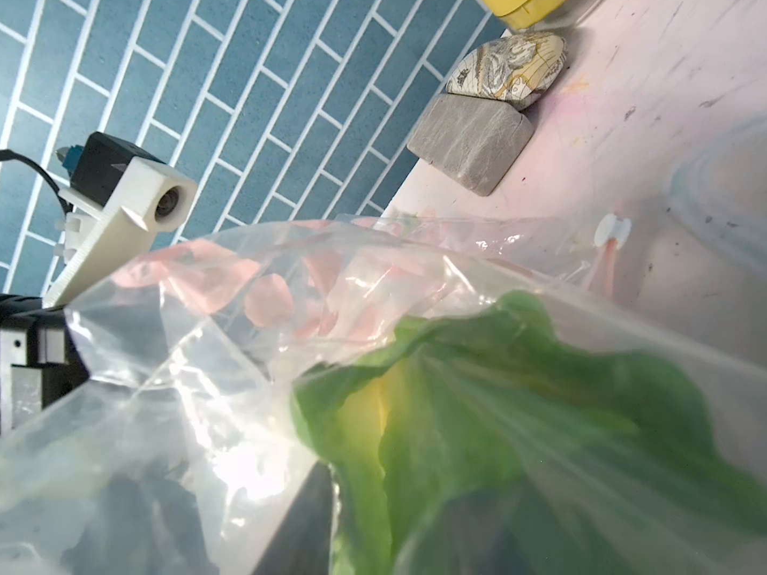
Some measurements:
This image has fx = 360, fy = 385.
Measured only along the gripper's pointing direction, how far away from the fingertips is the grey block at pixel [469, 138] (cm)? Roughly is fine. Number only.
25
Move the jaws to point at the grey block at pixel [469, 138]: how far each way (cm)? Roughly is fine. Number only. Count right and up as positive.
[+7, +4]
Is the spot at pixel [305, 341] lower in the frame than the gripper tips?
no
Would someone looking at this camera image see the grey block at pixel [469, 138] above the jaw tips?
yes
